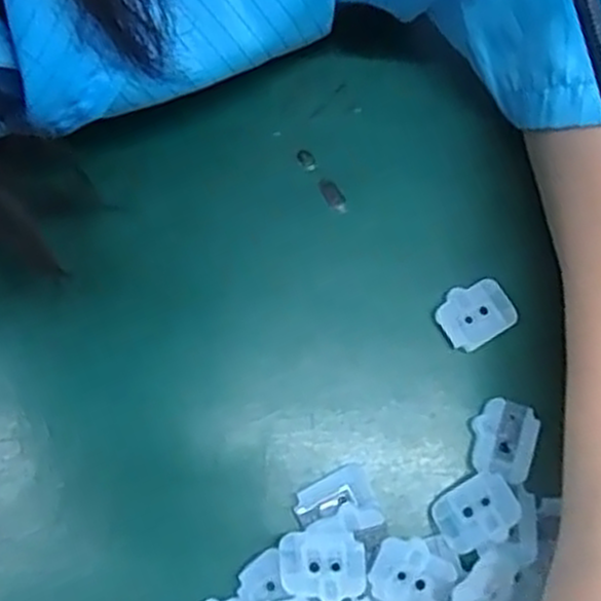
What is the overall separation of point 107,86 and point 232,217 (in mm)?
59

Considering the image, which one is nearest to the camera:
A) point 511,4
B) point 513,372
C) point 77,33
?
point 77,33

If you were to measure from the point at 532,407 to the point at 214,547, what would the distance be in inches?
3.76

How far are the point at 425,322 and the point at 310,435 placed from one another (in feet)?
0.154

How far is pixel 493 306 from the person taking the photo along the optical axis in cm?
23.2

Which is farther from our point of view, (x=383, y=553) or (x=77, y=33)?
(x=383, y=553)

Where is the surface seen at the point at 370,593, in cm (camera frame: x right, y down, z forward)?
(1.8, 7.4, 20.8)

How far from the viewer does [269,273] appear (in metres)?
0.239

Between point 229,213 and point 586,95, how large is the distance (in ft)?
0.343

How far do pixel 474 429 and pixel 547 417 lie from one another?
2.0cm

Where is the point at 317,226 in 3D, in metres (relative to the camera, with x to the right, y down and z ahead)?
(0.005, -0.023, 0.243)

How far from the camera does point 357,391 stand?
0.233 metres

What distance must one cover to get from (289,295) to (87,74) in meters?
0.086

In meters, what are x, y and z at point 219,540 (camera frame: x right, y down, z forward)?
(-0.022, 0.065, 0.221)

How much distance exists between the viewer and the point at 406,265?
24.1cm

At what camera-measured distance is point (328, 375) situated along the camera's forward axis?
23.4cm

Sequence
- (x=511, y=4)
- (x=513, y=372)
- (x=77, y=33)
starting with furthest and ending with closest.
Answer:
1. (x=513, y=372)
2. (x=511, y=4)
3. (x=77, y=33)

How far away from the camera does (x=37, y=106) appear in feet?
0.624

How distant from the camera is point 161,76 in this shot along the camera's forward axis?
206 millimetres

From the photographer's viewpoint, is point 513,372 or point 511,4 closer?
point 511,4

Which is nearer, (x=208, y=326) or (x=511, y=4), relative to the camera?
(x=511, y=4)

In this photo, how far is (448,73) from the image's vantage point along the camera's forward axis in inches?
9.83

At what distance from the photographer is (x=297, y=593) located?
209 mm
